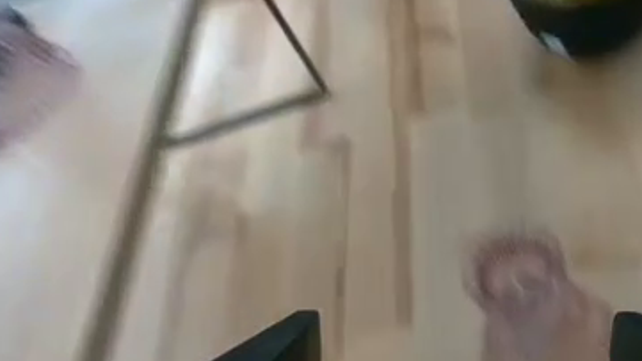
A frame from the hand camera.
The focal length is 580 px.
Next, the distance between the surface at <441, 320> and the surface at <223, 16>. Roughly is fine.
Approximately 419 mm
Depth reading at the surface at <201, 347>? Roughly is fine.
Approximately 364 mm
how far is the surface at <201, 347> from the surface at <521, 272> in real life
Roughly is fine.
Approximately 226 mm
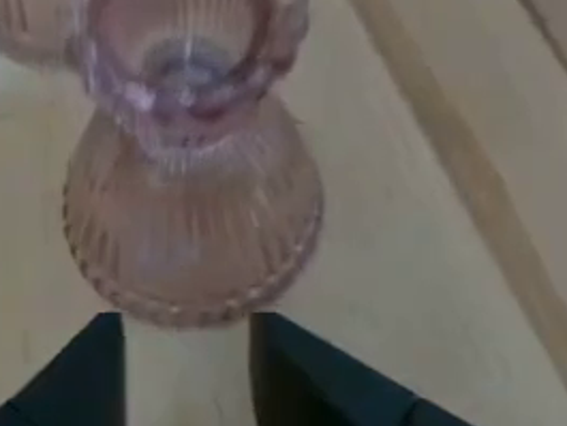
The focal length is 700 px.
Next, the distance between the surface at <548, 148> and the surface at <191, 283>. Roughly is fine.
Approximately 103 mm
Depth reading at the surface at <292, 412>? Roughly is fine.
Approximately 88 mm
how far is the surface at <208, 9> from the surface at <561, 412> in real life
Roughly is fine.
Approximately 129 mm
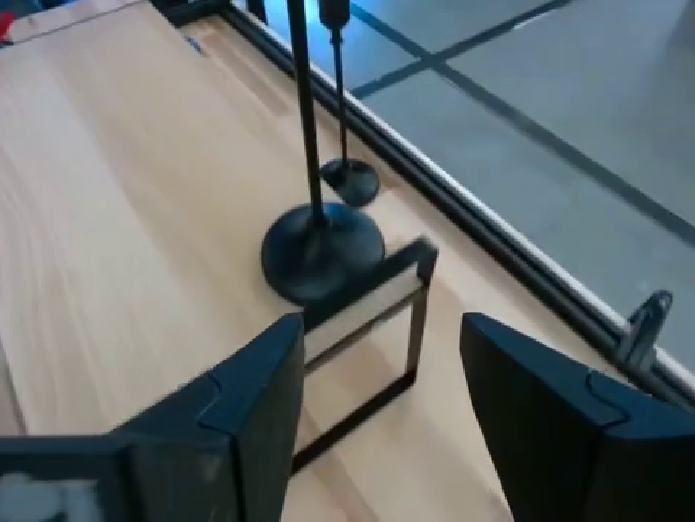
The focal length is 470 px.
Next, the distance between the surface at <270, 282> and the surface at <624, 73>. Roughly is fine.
Approximately 2266 mm
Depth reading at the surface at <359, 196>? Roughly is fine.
Approximately 478 mm
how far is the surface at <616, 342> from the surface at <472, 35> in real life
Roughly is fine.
Approximately 2171 mm
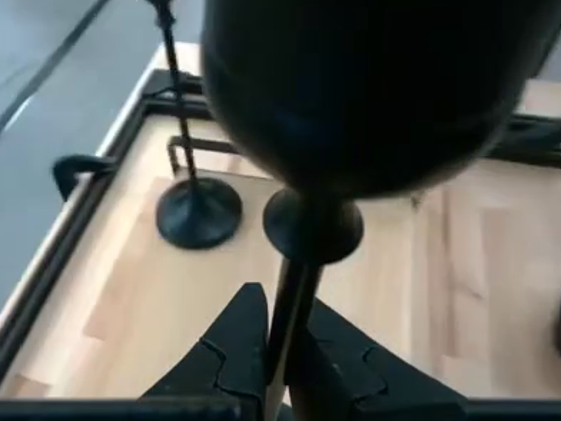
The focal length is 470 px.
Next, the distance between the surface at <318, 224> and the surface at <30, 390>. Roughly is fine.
Approximately 447 mm
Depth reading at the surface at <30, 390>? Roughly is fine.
Approximately 409 mm
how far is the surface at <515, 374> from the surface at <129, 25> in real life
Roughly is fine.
Approximately 2400 mm
